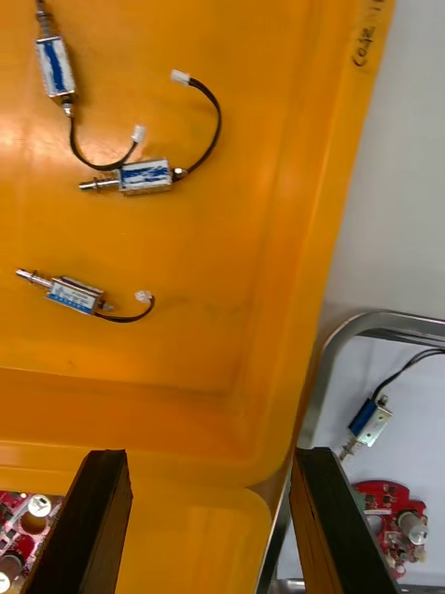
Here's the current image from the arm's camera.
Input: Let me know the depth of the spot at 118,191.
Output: Roughly 21.9 cm.
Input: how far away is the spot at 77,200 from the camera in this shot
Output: Roughly 21.8 cm.
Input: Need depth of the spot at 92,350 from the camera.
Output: Roughly 24.1 cm.
